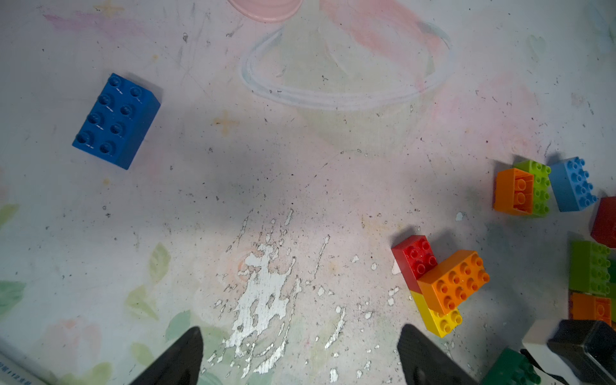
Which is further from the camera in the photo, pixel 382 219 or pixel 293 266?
pixel 382 219

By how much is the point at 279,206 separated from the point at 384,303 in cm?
14.8

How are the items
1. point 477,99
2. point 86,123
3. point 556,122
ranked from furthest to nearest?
point 556,122 > point 477,99 > point 86,123

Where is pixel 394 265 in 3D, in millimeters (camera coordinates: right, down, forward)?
(103, 62, 238)

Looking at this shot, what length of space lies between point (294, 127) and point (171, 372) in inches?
8.09

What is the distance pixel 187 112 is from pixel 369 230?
215 mm

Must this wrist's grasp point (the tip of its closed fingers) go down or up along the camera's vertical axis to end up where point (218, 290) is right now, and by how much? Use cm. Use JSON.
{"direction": "down", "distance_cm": 2.2}

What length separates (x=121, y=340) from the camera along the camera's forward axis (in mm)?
180

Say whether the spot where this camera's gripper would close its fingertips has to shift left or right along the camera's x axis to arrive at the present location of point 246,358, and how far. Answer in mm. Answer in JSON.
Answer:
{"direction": "left", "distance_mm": 50}

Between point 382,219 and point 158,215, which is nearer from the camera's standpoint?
point 158,215

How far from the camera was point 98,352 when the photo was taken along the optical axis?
0.18 m

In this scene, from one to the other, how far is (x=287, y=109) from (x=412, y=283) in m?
0.22

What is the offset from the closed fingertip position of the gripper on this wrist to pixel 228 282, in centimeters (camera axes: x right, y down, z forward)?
(-6.7, 1.6, 10.6)

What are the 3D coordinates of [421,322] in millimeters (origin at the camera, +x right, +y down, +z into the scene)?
(133, 121, 239)

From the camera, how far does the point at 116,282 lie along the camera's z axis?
0.18m

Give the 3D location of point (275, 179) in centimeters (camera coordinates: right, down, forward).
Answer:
(-2.6, -2.5, 21.8)

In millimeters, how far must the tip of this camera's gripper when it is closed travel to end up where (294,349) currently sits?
138

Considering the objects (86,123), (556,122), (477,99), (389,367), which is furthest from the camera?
(556,122)

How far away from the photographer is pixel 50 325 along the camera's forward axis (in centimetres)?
17.0

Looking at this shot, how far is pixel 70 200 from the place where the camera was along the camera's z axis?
18.1 cm

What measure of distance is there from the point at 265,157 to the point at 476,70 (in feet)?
1.00

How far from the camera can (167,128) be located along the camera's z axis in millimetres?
202

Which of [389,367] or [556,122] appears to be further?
[556,122]

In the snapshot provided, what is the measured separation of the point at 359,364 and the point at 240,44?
13.01 inches

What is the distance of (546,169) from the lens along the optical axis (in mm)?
269

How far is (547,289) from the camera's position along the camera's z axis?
0.28 meters

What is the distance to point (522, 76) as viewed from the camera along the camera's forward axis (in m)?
0.31
